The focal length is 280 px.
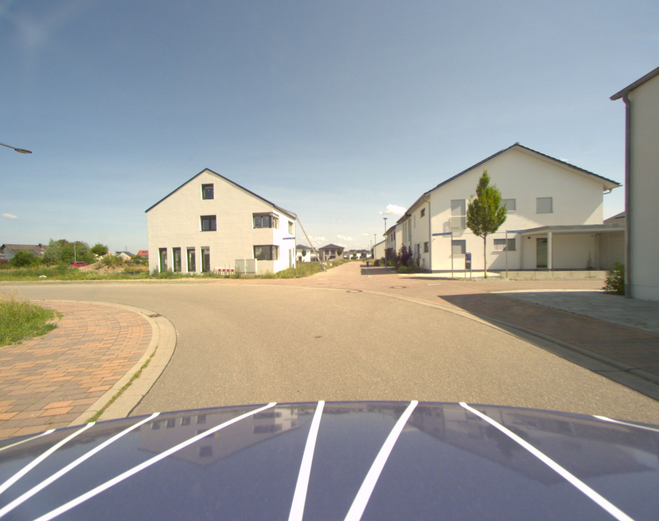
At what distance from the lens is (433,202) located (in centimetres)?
2116

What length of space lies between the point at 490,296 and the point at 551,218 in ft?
48.6

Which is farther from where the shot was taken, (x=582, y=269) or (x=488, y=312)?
(x=582, y=269)

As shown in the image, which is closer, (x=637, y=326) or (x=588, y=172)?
(x=637, y=326)

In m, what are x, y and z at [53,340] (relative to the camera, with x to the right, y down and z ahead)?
(-6.26, 1.81, 6.01)

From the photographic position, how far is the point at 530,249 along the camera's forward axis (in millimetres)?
20518

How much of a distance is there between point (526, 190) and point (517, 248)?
4.19m

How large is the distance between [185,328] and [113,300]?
776 cm

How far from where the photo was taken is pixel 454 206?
2105cm

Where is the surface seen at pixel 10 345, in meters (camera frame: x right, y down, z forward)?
(-6.43, 1.71, 5.31)

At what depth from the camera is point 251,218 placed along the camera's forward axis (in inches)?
935

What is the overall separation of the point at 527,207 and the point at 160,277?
27579 millimetres

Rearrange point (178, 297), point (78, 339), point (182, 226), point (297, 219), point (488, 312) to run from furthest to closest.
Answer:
point (297, 219), point (182, 226), point (178, 297), point (488, 312), point (78, 339)

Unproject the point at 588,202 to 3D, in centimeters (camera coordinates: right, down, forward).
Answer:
(1820, -411, 2004)

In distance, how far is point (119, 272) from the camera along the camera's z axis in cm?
2755

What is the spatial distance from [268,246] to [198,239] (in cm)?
646

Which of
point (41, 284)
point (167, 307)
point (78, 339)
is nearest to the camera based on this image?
point (78, 339)

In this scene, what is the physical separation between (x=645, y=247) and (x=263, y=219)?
860 inches

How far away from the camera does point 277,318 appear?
7988 millimetres

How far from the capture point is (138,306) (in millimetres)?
10782

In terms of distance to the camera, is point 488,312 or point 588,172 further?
point 588,172

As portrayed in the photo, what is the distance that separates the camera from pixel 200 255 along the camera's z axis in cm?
2434

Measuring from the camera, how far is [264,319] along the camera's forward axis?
26.2 ft
